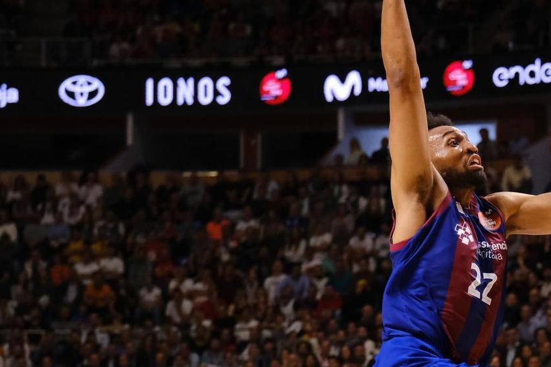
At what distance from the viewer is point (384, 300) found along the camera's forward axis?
17.7ft

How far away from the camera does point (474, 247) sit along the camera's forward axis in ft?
17.4

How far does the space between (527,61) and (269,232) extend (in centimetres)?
513

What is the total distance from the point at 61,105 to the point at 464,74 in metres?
7.90

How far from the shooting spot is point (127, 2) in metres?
32.1

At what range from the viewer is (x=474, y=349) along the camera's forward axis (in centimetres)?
529

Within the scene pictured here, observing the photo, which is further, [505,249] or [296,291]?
[296,291]

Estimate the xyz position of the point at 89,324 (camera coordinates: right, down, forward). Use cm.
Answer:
(-294, 224, 2568)

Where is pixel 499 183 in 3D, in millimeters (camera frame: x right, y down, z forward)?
(3652, -2, 26245)

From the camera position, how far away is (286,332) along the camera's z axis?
78.3 ft

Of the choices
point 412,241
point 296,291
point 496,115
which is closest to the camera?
point 412,241

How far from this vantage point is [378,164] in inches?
1102

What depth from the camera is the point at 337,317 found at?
23.8 meters

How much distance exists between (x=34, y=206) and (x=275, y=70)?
16.3 ft

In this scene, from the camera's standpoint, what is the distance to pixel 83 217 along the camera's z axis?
28.9 metres

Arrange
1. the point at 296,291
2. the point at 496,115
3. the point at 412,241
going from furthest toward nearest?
the point at 496,115, the point at 296,291, the point at 412,241

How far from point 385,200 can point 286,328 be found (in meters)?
3.49

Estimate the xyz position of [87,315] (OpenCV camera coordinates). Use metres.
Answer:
(-3.02, 2.13, 26.13)

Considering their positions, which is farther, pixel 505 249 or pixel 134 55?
pixel 134 55

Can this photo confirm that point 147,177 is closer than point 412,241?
No

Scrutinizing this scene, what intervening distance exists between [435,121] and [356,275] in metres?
18.6

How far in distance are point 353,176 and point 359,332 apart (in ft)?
22.0

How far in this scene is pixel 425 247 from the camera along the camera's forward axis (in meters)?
5.29
